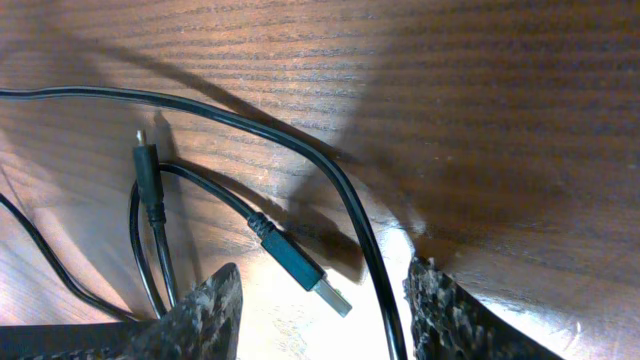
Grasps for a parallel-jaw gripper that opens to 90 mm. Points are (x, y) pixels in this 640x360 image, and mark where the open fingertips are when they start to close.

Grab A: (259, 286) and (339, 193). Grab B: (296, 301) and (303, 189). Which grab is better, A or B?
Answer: A

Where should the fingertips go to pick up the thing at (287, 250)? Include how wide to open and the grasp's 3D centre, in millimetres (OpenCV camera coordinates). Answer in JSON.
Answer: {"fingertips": [[270, 279], [334, 215]], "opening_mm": 40, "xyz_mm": [-6, 24, 108]}

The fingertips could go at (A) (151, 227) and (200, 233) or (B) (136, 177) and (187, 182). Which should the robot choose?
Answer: B

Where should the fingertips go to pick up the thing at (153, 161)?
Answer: [[131, 161], [185, 166]]

